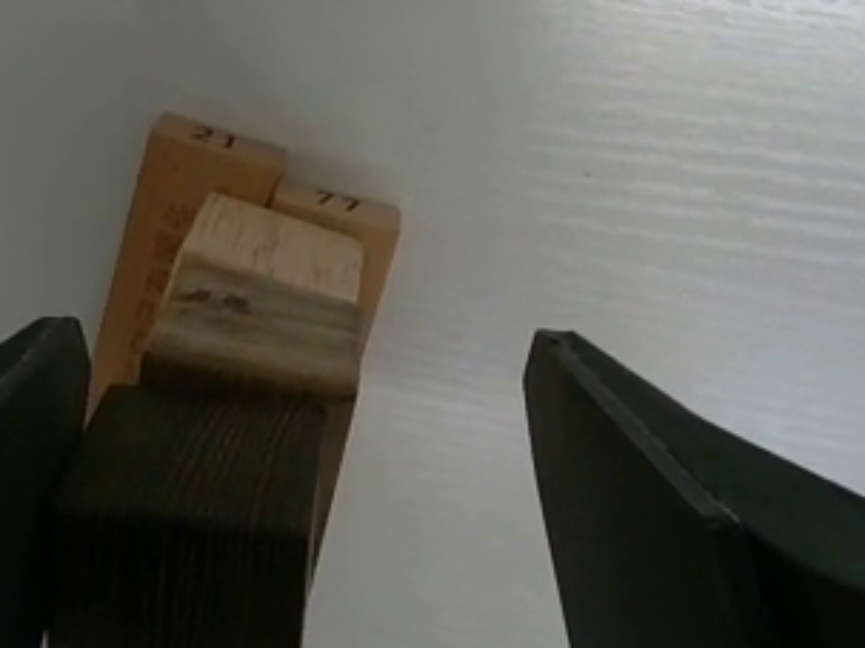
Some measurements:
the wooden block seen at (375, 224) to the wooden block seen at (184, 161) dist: 0.038 metres
